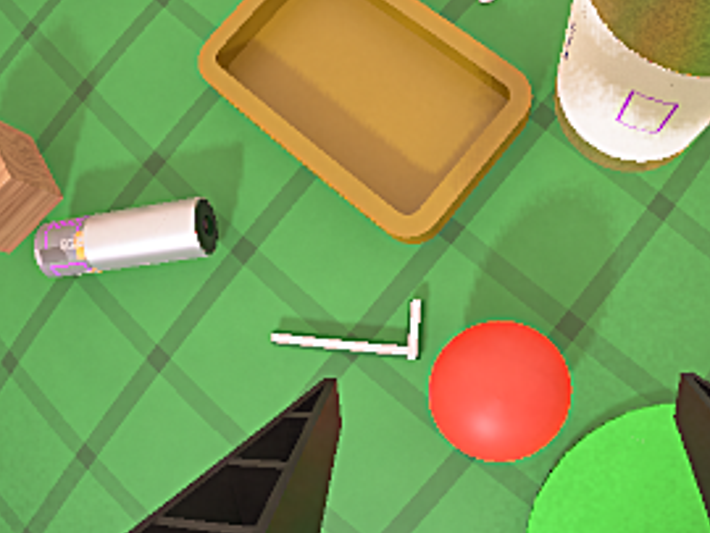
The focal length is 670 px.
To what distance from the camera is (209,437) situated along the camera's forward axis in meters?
0.23

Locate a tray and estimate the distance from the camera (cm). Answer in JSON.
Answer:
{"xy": [366, 87], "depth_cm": 23.5}

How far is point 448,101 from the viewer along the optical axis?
228 mm

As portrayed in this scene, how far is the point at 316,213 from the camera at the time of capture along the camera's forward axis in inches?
9.28

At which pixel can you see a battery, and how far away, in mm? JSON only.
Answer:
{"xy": [127, 237], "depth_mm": 227}

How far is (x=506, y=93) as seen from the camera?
8.58 inches

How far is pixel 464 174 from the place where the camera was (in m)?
0.21

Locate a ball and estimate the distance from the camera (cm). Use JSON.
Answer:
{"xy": [500, 392], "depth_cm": 17.4}

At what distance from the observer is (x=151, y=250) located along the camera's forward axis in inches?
8.97

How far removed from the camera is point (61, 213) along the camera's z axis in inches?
10.18

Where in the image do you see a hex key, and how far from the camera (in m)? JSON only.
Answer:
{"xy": [364, 345], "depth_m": 0.222}

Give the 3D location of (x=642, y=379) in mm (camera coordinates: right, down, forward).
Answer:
(95, 39, 206)

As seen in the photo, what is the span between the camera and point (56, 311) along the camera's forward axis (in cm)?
25.4
